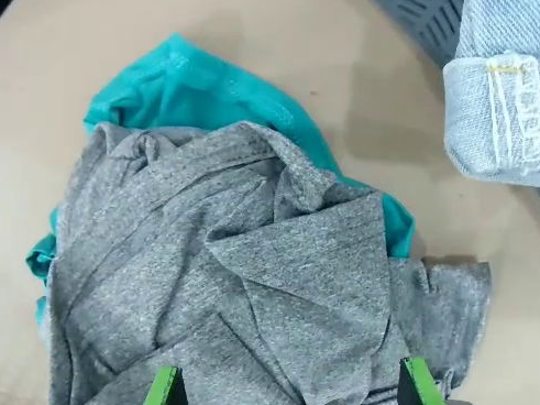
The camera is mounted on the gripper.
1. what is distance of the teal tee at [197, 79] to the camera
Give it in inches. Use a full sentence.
The depth of the teal tee at [197, 79] is 7.5 in.
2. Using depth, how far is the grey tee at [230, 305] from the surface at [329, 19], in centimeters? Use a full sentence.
As the crow flies, the grey tee at [230, 305] to the surface at [329, 19] is 15.4 cm.
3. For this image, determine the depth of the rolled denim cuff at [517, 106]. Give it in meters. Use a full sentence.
Seen from the camera, the rolled denim cuff at [517, 106] lies at a depth of 0.070 m.
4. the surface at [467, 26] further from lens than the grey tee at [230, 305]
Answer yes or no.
No
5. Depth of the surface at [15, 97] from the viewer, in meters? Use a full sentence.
The surface at [15, 97] lies at roughly 0.221 m from the camera.
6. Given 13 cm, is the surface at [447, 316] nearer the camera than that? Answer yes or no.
No
